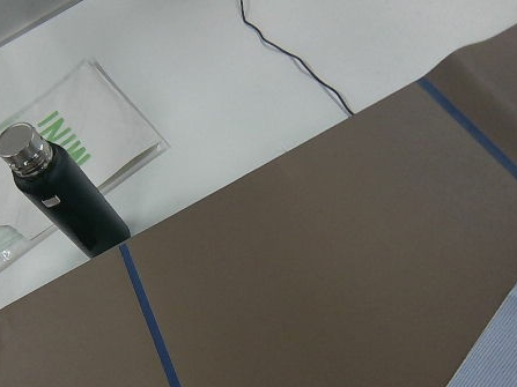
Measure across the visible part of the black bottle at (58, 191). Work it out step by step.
Real span ≈ 6.5 cm
Edge pixels: (41, 209), (80, 170)
Span in pixels = sqrt((80 - 41)^2 + (209 - 170)^2) = 55 px
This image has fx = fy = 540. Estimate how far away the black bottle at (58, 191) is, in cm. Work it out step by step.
Distance = focal length * real span / span in pixels = 540 * 6.5 / 55 = 63.8 cm
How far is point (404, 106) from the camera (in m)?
0.618
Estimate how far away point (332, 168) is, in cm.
60.5
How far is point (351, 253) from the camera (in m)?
0.549
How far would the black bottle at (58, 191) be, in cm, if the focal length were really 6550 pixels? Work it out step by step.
Distance = focal length * real span / span in pixels = 6550 * 6.5 / 55 = 774.1 cm
